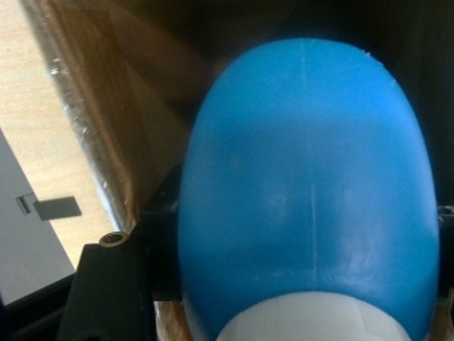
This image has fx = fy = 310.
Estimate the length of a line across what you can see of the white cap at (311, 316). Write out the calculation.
Actual size ≈ 3.0 cm
Endpoints: (236, 316), (390, 316)
Size in the image = 390 - 236 = 154 px
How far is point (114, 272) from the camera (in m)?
0.064
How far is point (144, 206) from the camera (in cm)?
7.9
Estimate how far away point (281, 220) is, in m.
0.064
